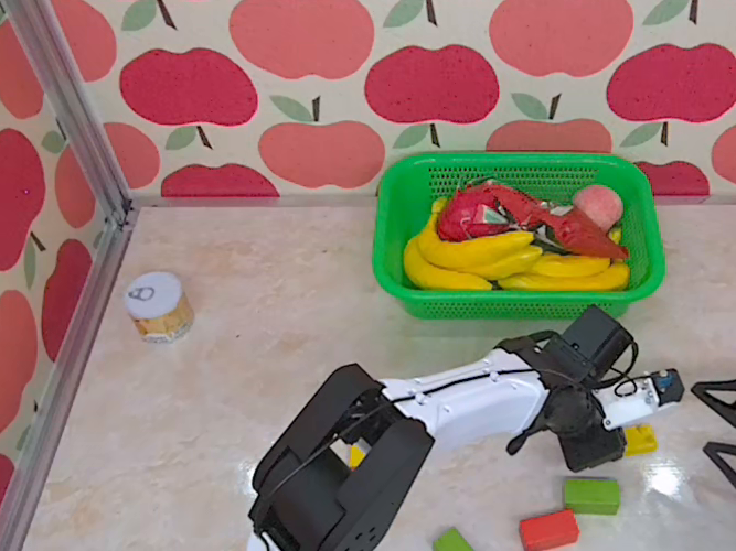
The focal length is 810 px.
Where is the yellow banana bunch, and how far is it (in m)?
(515, 261), 1.047 m
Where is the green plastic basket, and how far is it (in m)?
(407, 184), 1.153 m
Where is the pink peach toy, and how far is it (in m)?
(603, 203), 1.134 m
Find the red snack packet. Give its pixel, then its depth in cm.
(472, 211), 110.6 cm
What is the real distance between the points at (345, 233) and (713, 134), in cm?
56.2
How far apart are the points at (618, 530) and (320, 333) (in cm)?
45.7
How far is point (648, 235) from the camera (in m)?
1.068
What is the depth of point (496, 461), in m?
0.966
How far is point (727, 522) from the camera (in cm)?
91.6
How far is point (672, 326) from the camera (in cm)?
109.5
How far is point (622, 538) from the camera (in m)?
0.909
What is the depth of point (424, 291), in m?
1.091
